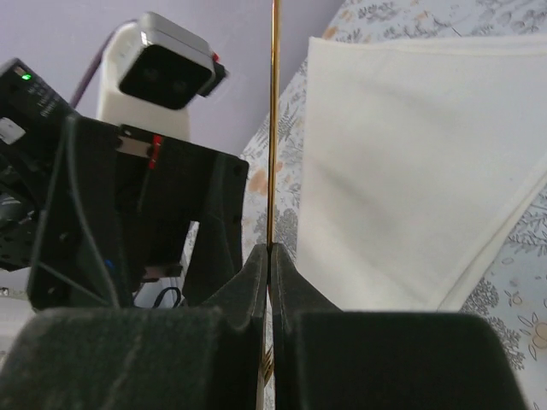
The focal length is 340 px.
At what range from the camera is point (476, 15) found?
36.6cm

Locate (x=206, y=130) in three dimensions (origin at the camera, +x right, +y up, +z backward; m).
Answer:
(-0.137, 0.160, -0.682)

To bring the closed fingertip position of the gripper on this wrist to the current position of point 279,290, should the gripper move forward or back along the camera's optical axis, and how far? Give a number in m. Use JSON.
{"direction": "back", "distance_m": 0.058}

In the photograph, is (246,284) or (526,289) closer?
(246,284)

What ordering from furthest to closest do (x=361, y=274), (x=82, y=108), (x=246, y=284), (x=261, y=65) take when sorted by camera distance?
(x=261, y=65) → (x=82, y=108) → (x=361, y=274) → (x=246, y=284)

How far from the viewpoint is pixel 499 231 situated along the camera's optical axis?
10.36 inches

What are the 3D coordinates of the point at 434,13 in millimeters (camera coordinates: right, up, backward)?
(202, 246, -418)

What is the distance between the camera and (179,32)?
0.182m

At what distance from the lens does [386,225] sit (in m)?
0.346

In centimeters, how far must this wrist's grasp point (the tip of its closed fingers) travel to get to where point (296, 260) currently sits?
28.8

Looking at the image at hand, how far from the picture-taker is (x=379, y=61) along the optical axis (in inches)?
18.14

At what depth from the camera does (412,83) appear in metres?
0.399

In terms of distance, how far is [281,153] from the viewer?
567mm

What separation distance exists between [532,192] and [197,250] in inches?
10.04

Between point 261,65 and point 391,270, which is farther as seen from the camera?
point 261,65

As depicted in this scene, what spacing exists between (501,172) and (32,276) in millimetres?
338

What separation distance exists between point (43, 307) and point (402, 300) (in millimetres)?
270

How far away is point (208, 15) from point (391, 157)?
1.402ft

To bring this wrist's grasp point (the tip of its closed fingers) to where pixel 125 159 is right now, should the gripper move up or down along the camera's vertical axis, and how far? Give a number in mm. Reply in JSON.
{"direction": "up", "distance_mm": 47}

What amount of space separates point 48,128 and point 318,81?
1.466ft

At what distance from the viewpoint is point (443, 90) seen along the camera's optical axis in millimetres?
361

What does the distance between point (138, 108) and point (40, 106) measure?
6.8 centimetres

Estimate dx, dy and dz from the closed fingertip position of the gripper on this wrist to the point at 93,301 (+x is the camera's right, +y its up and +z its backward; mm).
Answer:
(-81, -24, -4)

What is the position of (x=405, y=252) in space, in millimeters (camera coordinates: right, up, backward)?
(125, -41, -318)

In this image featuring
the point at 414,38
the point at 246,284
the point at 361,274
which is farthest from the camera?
the point at 414,38

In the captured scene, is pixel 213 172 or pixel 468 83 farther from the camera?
pixel 468 83

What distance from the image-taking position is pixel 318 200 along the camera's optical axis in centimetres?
44.6
